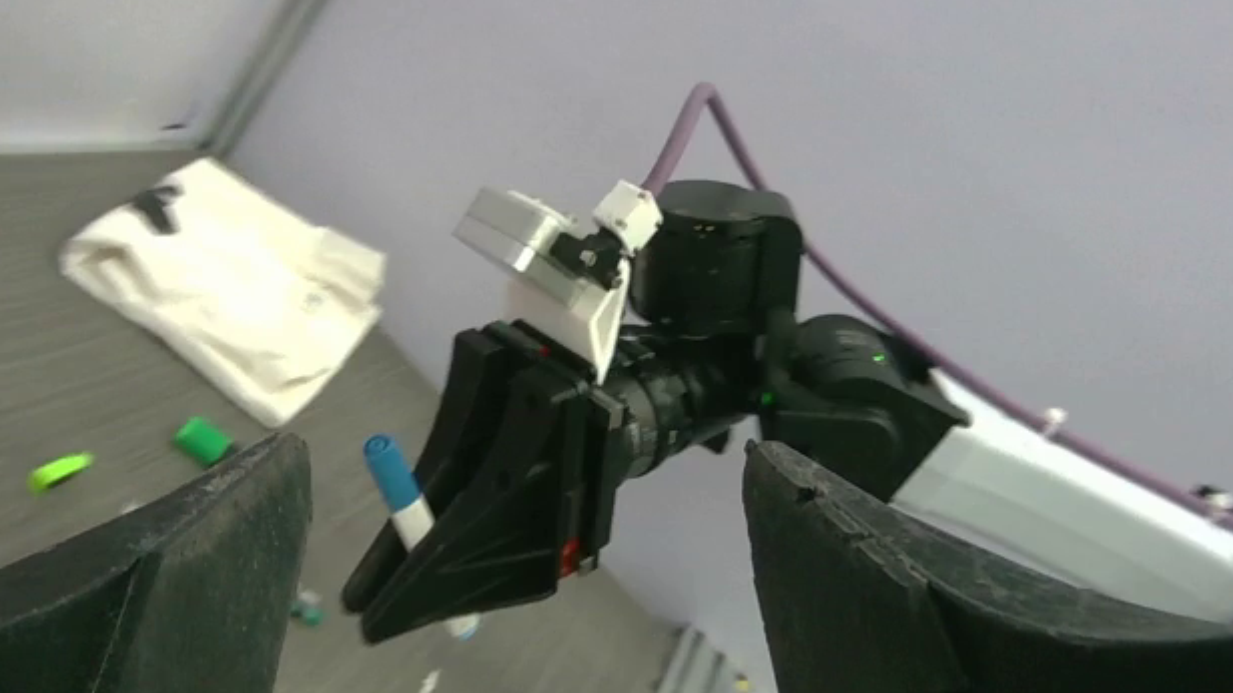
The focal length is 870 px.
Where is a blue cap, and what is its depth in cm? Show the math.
Position in the image: (381, 455)
Edge pixels: (373, 437), (407, 505)
Apparent span = √((407 - 373)² + (505 - 437)²) = 76 px
Real span ≈ 2.9 cm
Distance from the camera = focal length · real span / apparent span = 870 · 2.9 / 76 = 33.2 cm
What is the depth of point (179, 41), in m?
0.81
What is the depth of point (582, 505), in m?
0.35
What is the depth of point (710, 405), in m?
0.38
